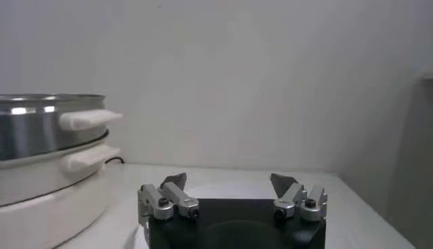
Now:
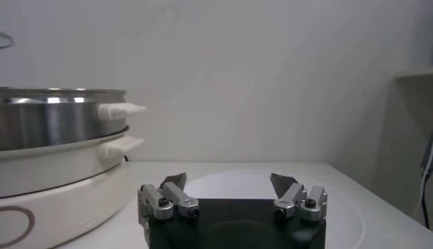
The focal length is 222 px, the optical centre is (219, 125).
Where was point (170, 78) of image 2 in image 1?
[166, 78]
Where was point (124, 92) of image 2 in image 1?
[103, 97]
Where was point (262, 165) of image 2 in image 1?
[262, 173]
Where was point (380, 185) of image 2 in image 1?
[398, 201]
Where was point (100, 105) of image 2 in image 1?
[62, 115]
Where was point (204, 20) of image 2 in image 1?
[202, 16]
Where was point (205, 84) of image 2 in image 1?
[202, 85]
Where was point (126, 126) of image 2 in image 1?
[105, 133]
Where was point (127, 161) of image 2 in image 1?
[122, 163]
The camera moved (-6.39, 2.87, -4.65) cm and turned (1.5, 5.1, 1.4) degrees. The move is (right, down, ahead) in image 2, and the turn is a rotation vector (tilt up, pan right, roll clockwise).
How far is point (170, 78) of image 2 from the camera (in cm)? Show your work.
Match in image 1: (166, 78)
Lens distortion: small
With the camera's turn undone = (166, 78) rotated by (-1.5, -5.1, -1.4) degrees = (144, 84)
Parallax in x = 144 - 170 = -26 px
Pixels from centre = 144 - 219 = -75 px
Depth = (focal length · move right - pixels from centre · move ahead) / parallax = (222 · (-6.39) - (-75) · (-4.65)) / (-26) = (-1418.58 - 348.75) / (-26) = -1767.33 / (-26) = 68.0 cm
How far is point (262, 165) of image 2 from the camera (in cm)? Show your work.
Match in image 1: (262, 173)
Lens distortion: small
With the camera's turn undone = (262, 173) rotated by (-1.5, -5.1, -1.4) degrees = (243, 178)
Parallax in x = 243 - 262 = -19 px
Pixels from centre = 243 - 219 = 24 px
Depth = (focal length · move right - pixels from centre · move ahead) / parallax = (222 · (-6.39) - 24 · (-4.65)) / (-19) = (-1418.58 - (-111.6)) / (-19) = -1306.98 / (-19) = 68.8 cm
